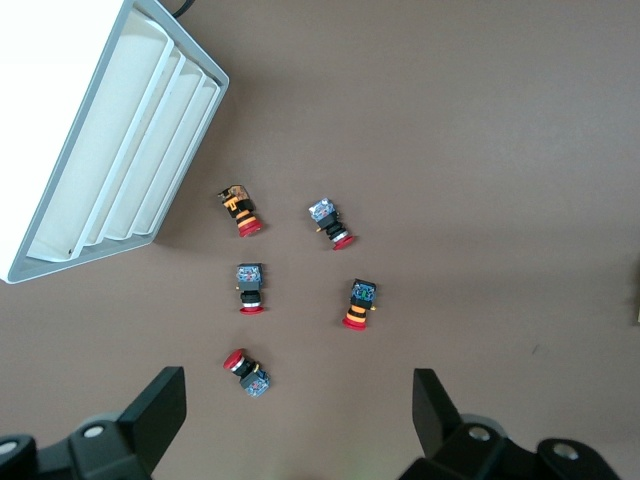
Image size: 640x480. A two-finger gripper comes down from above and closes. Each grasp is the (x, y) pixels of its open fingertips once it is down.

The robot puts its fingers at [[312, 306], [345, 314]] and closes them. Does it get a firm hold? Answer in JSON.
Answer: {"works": false, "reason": "finger_hits_object"}

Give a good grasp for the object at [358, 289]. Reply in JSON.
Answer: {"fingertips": [[343, 298], [375, 307]]}

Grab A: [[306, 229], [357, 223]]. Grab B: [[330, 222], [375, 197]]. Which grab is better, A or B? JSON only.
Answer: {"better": "A", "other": "finger_hits_object"}

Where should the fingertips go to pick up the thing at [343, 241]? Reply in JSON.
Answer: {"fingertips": [[316, 233], [345, 214]]}

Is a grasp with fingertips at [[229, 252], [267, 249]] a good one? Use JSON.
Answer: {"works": false, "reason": "misses"}

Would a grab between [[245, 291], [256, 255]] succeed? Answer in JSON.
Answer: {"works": false, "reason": "finger_hits_object"}

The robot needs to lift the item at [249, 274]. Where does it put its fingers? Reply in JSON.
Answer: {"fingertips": [[235, 288], [268, 287]]}

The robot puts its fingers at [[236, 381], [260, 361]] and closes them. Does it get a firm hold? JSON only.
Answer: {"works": true}

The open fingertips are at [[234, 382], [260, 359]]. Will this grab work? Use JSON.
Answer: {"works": true}

